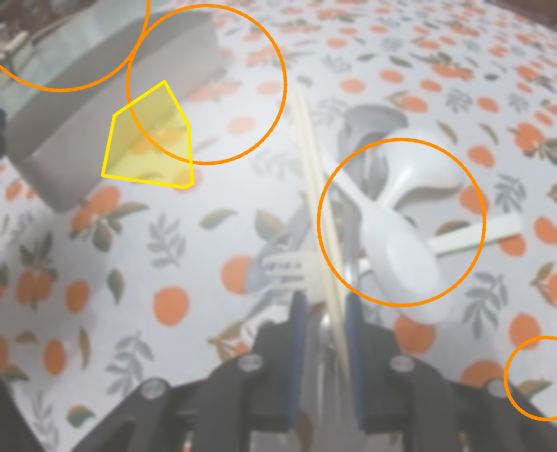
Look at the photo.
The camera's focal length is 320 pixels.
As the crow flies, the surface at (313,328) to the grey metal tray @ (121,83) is 20.1cm.
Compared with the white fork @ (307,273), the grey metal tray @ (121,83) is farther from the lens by 4.0cm.
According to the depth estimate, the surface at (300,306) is 10.8cm from the camera.
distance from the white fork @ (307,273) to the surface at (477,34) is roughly 38.8cm
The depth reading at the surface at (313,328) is 13.7cm.
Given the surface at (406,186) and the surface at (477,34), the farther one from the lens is the surface at (477,34).
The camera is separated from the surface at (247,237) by 16.8cm.
